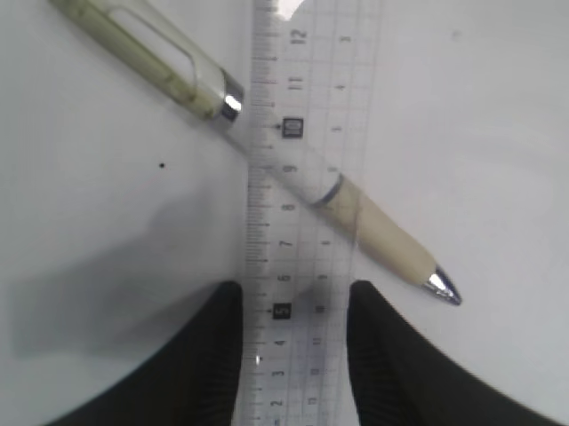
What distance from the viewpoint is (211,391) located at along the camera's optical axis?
3.25 inches

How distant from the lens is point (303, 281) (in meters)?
0.118

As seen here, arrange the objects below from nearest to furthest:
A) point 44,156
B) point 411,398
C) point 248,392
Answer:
point 411,398, point 44,156, point 248,392

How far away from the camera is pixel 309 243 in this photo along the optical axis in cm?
11.6

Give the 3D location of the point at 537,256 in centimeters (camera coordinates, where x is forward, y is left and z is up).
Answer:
(13.7, -7.8, -1.8)

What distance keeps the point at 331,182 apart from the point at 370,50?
35mm

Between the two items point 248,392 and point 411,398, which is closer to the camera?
point 411,398

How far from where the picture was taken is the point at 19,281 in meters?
0.107

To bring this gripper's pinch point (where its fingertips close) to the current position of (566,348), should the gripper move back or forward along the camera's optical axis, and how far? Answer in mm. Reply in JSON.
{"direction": "forward", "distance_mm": 26}

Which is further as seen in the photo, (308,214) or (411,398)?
(308,214)

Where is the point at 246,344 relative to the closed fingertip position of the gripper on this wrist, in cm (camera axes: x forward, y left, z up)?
(0.0, 1.3, -0.9)

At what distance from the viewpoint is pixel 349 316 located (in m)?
0.110

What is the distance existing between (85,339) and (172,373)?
4.9 cm

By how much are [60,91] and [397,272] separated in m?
0.098

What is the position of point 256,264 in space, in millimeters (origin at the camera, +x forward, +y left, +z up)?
(116, 8, -17)

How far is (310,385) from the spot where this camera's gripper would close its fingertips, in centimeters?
2.4

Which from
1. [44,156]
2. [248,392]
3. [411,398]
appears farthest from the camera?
[248,392]

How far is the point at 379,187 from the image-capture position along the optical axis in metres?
0.122

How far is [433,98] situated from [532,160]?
0.038 metres

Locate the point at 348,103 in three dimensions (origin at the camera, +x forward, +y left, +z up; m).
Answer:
(0.111, -0.016, 0.024)

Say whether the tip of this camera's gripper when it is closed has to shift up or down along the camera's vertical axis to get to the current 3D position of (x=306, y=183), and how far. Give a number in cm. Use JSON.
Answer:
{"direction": "up", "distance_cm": 3.6}

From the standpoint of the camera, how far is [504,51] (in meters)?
0.122

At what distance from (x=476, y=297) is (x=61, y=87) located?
128 mm

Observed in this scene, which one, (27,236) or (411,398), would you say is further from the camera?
(27,236)

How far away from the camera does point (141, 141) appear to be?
0.351 ft

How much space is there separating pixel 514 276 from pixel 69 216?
128 mm

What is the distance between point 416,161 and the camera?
0.402ft
